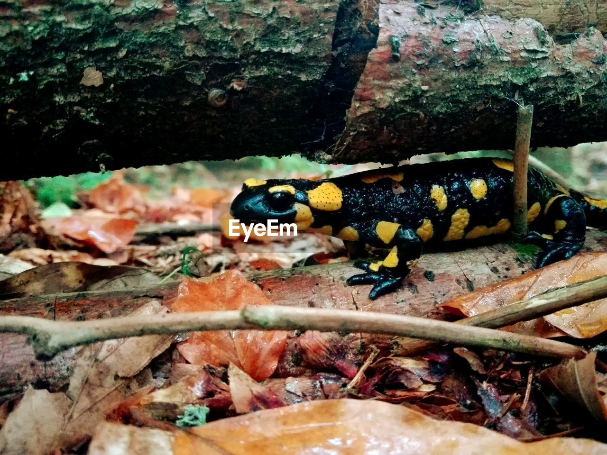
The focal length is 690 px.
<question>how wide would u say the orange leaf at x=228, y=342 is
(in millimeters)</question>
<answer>~35 mm</answer>
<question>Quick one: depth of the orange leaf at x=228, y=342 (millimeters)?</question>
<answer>~188 mm</answer>
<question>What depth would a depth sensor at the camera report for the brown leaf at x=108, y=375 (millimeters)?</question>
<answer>~176 mm</answer>
